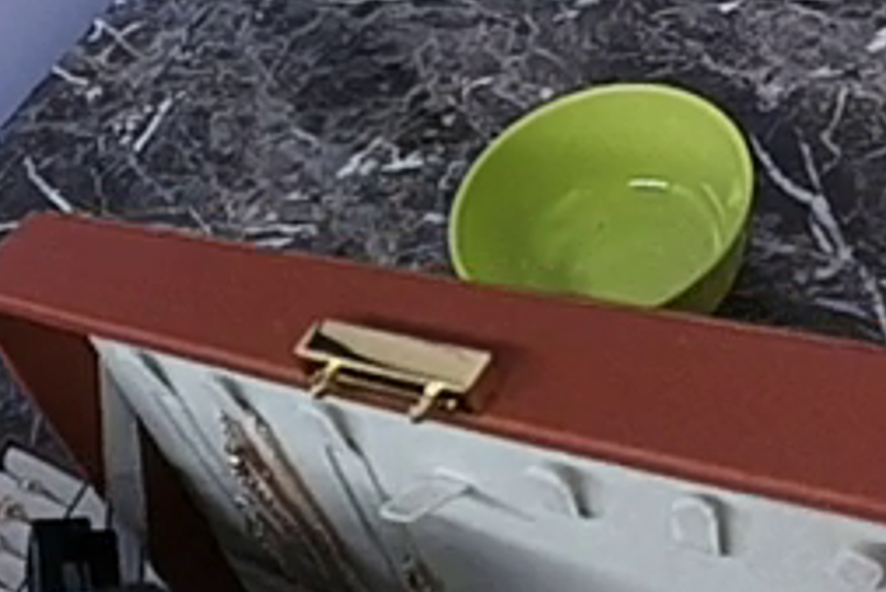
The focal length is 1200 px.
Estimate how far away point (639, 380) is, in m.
0.17
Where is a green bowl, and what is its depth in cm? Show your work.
Pixel: (614, 190)
Edge pixels: (472, 169), (746, 210)
Size in the image = sqrt((746 - 472)^2 + (210 - 169)^2) = 277 px
True size: about 10.5 cm
Depth = focal length * true size / size in the image = 1200 * 10.5 / 277 = 45.5 cm
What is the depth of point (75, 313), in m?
0.23
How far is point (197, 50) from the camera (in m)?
0.68
